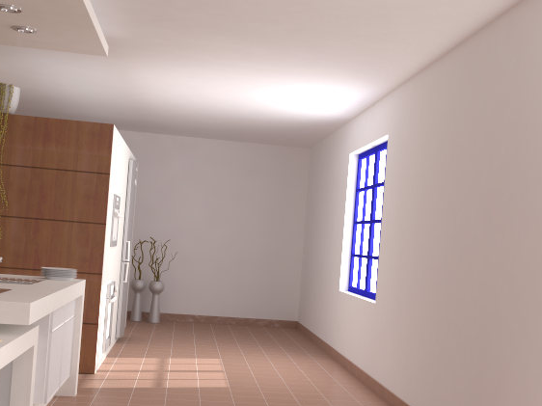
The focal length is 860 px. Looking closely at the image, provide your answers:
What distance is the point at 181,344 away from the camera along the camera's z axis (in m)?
9.13

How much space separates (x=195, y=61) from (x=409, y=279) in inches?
92.2

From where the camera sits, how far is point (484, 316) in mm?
4515

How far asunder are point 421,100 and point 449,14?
1471 millimetres

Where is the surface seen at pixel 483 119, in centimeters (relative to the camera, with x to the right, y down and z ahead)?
(121, -48, 482)

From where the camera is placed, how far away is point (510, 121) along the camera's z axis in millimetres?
4397

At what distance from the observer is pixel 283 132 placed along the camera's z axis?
34.3 ft

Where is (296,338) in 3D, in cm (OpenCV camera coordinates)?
(32, 167, 1054)

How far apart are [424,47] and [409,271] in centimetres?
161

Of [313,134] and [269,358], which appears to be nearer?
[269,358]

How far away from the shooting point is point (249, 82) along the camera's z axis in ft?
24.2

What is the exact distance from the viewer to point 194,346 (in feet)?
29.6

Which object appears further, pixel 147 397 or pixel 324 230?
pixel 324 230

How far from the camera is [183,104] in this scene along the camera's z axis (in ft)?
29.3

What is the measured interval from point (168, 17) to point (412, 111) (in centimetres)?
203

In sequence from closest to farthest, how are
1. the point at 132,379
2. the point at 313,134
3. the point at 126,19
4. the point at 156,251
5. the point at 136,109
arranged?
the point at 126,19 → the point at 132,379 → the point at 136,109 → the point at 313,134 → the point at 156,251

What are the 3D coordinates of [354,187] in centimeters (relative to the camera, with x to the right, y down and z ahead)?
(87, -16, 890)

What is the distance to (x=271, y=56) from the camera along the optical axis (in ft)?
20.6

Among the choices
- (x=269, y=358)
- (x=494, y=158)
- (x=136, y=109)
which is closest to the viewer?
(x=494, y=158)

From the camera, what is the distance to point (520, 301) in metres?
4.04

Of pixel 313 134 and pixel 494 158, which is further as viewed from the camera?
pixel 313 134

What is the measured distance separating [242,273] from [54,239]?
5070 millimetres

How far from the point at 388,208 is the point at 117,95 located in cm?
326
